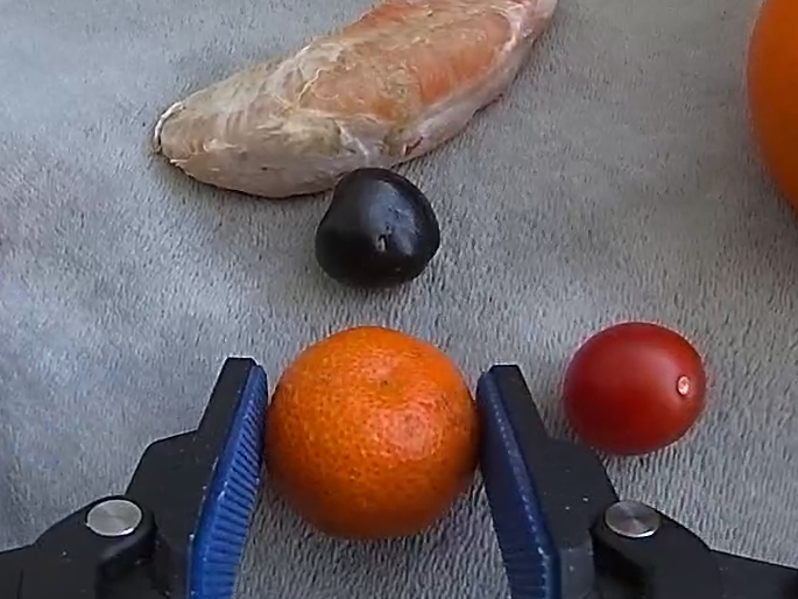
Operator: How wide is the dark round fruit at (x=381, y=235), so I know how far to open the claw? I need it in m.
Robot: 0.022
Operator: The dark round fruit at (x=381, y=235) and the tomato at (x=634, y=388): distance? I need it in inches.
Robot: 2.2
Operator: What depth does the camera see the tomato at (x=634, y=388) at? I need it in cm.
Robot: 11.0
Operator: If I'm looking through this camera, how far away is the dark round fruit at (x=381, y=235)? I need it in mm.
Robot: 137
